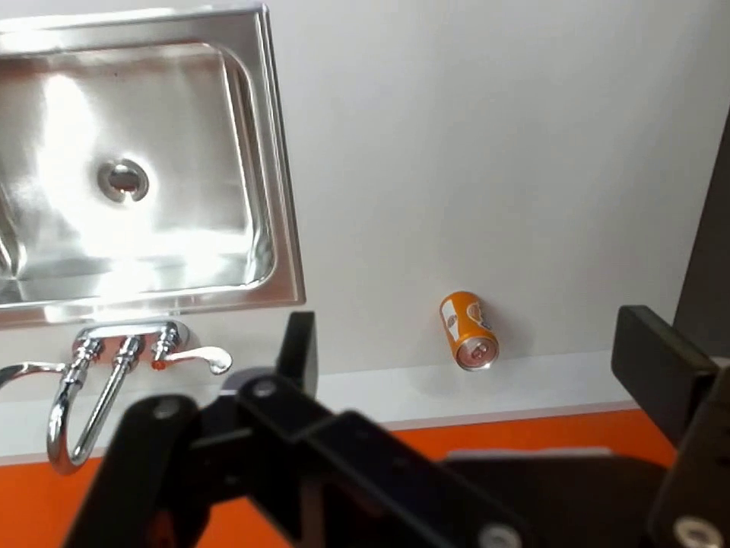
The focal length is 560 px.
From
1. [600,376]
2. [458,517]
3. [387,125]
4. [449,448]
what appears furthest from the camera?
[600,376]

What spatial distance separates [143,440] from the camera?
0.325ft

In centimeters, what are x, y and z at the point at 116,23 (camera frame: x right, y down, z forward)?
(-25.7, -25.9, 57.6)

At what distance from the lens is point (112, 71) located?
679 millimetres

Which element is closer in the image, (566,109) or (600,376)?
(566,109)

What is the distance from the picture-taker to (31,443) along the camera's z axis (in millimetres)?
725

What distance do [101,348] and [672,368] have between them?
0.73 metres

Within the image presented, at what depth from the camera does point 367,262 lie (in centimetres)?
72.7

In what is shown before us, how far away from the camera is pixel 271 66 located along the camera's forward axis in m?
0.60

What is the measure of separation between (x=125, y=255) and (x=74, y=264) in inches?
2.79

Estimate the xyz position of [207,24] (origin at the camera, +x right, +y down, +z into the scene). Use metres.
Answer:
(-0.164, -0.259, 0.578)

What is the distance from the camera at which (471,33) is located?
0.59 meters

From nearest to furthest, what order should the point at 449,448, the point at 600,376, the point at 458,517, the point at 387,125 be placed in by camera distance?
the point at 458,517, the point at 387,125, the point at 449,448, the point at 600,376

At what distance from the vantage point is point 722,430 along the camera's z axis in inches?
3.65

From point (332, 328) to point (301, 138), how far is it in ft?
0.88

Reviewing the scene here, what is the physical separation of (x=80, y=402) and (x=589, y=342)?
726mm

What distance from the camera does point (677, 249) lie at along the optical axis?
73.9 centimetres

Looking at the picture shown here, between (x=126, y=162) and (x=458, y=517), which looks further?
(x=126, y=162)

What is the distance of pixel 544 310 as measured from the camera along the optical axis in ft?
2.56

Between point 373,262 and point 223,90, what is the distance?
0.29 meters

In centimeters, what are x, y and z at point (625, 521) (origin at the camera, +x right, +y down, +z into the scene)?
(3.8, 3.6, 8.2)

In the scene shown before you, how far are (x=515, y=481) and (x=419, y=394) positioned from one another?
691mm
